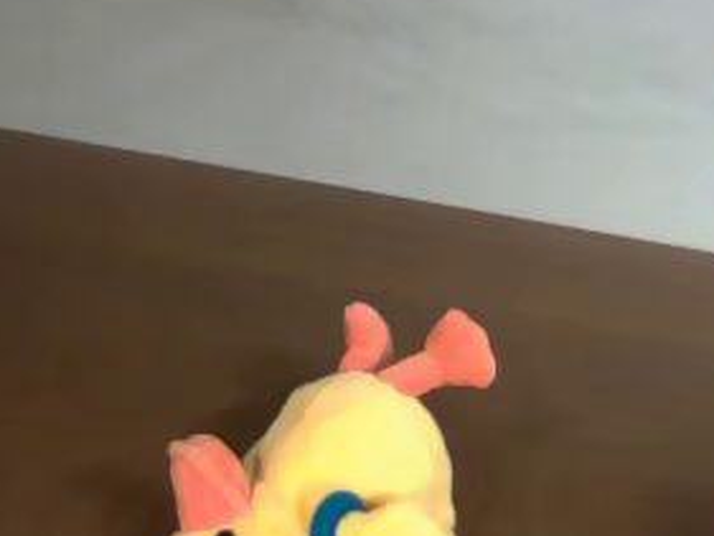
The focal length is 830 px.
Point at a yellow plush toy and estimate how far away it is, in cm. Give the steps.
Location: (316, 516)
Endpoints: (174, 472), (452, 503)
Apparent size = √((452 - 174)² + (503 - 472)²) = 280 px
Physical size ≈ 9.4 cm
Depth = focal length × physical size / apparent size = 830 × 9.4 / 280 = 27.9 cm
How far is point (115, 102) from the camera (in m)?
0.599
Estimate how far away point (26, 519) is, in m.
0.304
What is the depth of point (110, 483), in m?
0.325
